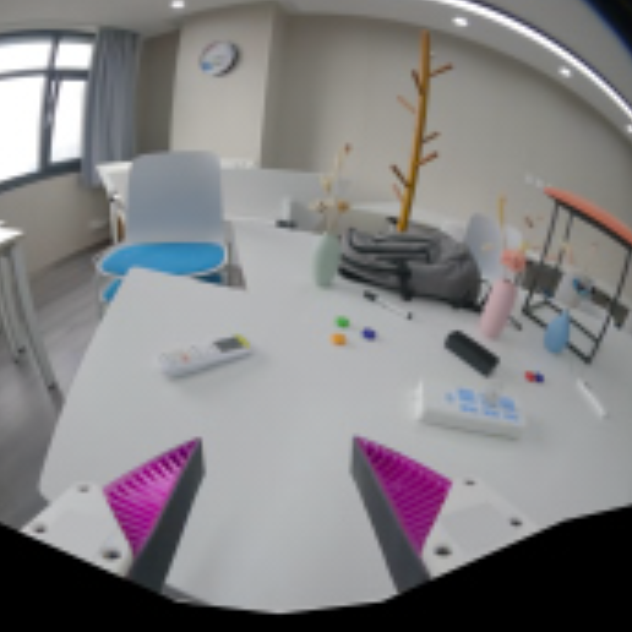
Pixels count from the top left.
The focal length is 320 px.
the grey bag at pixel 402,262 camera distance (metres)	0.9
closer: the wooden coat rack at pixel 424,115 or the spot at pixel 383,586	spot at pixel 383,586
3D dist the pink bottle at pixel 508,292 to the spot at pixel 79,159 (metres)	3.5
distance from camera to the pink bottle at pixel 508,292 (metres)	0.7
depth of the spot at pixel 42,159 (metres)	1.7
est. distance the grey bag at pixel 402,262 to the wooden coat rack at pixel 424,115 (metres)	0.8
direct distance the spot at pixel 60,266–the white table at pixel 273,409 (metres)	3.3
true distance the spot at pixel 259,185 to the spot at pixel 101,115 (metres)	2.1
